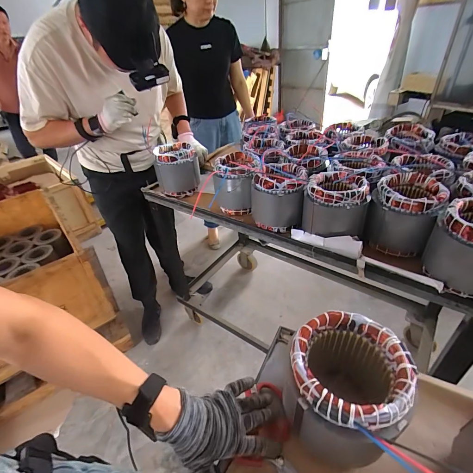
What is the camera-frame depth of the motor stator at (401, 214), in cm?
68.9
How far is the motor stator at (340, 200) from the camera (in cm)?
71.4
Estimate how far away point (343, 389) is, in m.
0.312
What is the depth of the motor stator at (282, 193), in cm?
80.3
